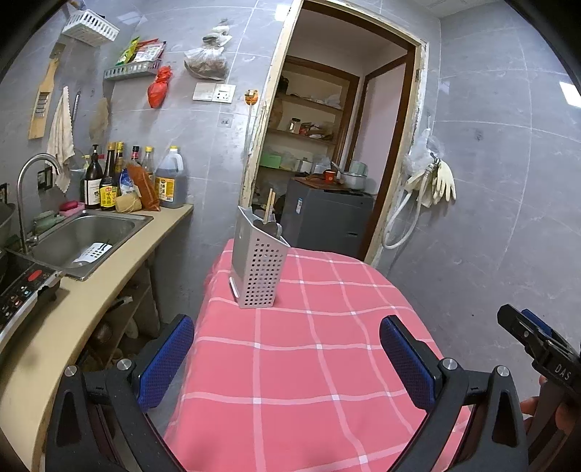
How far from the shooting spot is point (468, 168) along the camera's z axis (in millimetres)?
655

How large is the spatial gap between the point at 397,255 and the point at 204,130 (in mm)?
1135

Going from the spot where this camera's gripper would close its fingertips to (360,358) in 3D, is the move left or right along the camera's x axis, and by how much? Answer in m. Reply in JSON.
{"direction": "right", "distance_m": 0.125}

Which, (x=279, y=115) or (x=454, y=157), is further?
(x=279, y=115)

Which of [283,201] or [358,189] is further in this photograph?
[283,201]

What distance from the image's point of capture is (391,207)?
1044mm

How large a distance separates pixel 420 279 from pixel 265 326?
863 millimetres

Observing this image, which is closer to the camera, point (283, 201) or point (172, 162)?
point (172, 162)

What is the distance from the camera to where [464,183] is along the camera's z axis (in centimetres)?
68.2

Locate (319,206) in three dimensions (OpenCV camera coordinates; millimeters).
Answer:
(204, -289, 1366)

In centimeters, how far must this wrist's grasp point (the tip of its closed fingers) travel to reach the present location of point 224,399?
18.5

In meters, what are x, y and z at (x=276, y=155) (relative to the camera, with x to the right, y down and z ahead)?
(-0.094, -0.900, 1.937)

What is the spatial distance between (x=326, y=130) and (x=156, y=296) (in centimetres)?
210.7

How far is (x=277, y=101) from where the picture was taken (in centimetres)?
184.0

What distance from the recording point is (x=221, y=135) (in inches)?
31.65

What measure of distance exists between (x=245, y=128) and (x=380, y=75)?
154.8 centimetres

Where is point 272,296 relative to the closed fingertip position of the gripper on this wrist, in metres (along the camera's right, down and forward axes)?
(-0.028, 0.049, 0.297)

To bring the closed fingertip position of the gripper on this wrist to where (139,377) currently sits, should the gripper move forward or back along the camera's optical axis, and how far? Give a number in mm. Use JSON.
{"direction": "back", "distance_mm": 73}

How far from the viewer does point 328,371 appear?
0.982 feet

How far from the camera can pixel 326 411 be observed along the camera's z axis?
22.5 cm

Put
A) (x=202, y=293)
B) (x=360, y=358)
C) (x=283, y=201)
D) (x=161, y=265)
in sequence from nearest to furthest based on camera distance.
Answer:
(x=360, y=358) → (x=161, y=265) → (x=202, y=293) → (x=283, y=201)

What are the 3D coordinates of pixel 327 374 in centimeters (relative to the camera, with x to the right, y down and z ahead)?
(5.9, 18.0, 29.2)

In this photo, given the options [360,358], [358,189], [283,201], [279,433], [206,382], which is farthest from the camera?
[283,201]

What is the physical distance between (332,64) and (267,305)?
2.35 m

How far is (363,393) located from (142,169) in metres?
0.86

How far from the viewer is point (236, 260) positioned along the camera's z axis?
0.45 metres

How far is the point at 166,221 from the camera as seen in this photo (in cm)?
67.9
